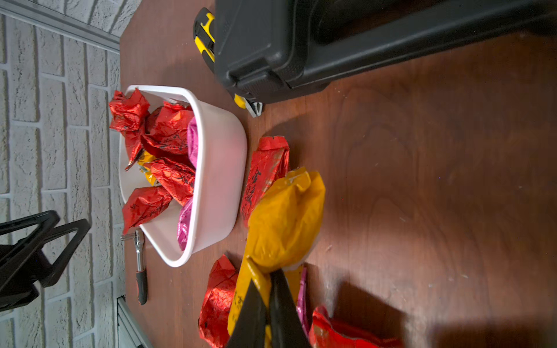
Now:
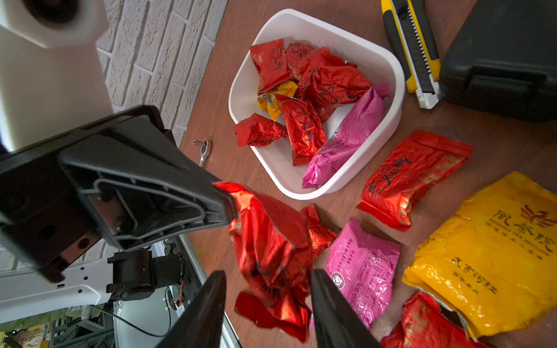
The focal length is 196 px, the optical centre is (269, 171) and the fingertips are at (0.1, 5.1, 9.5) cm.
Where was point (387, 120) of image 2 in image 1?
[200, 146]
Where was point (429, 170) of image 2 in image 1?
[266, 177]
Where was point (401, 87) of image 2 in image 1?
[196, 110]
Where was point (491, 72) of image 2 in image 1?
[239, 71]
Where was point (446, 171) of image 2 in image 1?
[275, 171]
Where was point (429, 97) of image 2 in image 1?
[254, 105]
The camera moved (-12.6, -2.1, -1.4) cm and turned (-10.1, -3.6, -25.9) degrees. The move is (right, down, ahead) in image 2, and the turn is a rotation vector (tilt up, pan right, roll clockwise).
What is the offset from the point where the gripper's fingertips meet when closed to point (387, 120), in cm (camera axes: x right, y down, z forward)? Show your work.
Same point in image 1: (200, 146)
Lens distortion: small
Without the rotation = (200, 146) rotated by (10.1, 3.6, 25.9) degrees = (236, 85)
Parallax in x = 236 - 387 = -151 px
Pixels from centre = 236 - 269 = -33 px
Depth = (focal length × move right - pixels from centre × move ahead) / parallax = (196 × (-12.6) - (-33) × (-1.4)) / (-151) = (-2469.6 - 46.2) / (-151) = -2515.8 / (-151) = 16.7 cm
Right of the camera ≈ 10.1 cm
Down from the camera ≈ -4.0 cm
Offset = (right, down, depth) - fingertips = (10.1, -4.0, 16.7) - (0.1, 5.1, 9.5) = (10.0, -9.1, 7.2) cm
Between the fingers? no
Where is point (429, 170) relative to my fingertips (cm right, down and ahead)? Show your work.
Same point in image 1: (266, 177)
Lens distortion: small
Without the rotation = (266, 177) rotated by (10.1, 3.6, 25.9) degrees = (283, 144)
Parallax in x = 283 - 429 = -146 px
Pixels from centre = 283 - 269 = 14 px
Depth = (focal length × move right - pixels from centre × move ahead) / parallax = (196 × (-12.6) - 14 × (-1.4)) / (-146) = (-2469.6 - (-19.6)) / (-146) = -2450 / (-146) = 16.8 cm
Right of the camera = (x - centre x) × depth / focal length = (429 - 269) × 16.8 / 196 = 13.7 cm
Down from the camera = (y - centre y) × depth / focal length = (170 - 171) × 16.8 / 196 = -0.1 cm
Offset = (right, down, depth) - fingertips = (13.7, -0.1, 16.8) - (0.1, 5.1, 9.5) = (13.6, -5.2, 7.3) cm
Between the fingers? no
